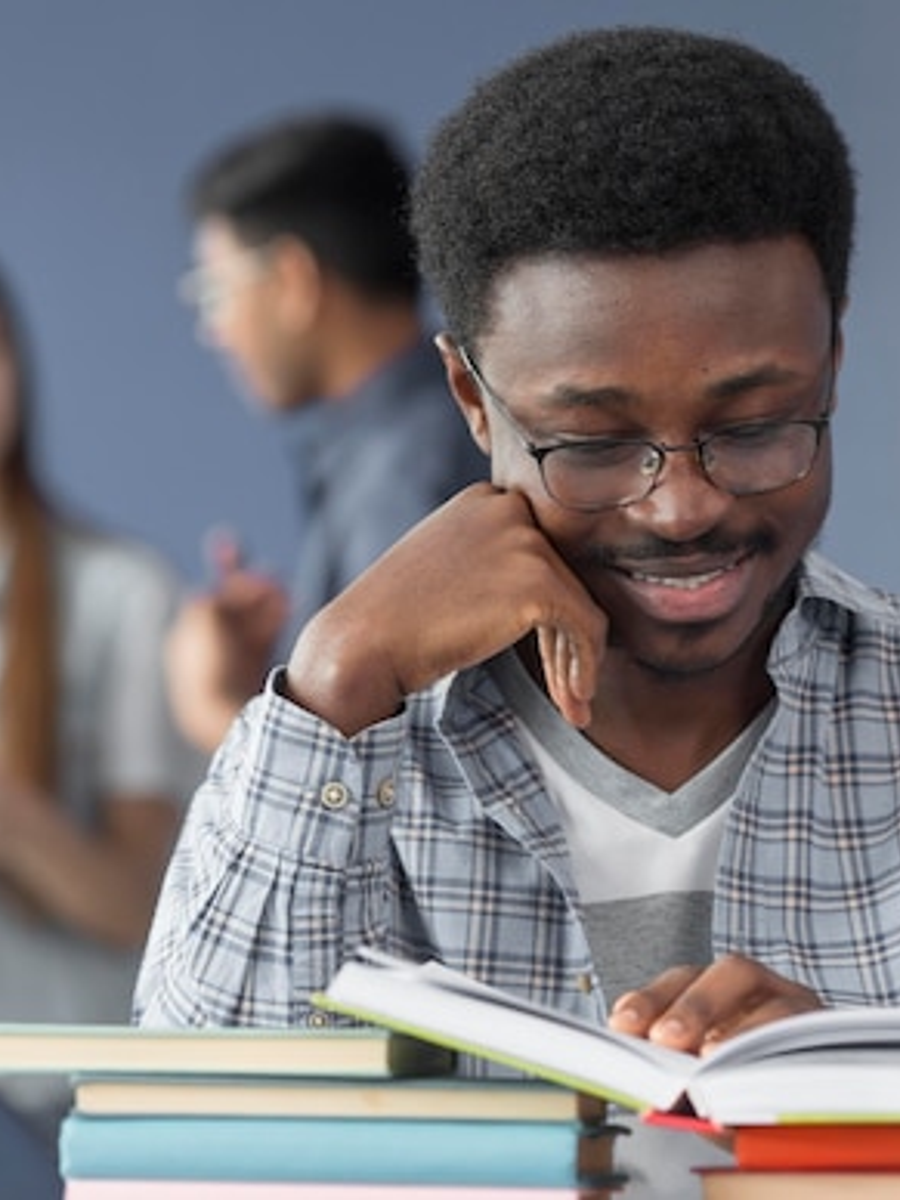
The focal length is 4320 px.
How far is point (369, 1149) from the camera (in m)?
1.641
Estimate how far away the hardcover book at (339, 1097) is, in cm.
164.9
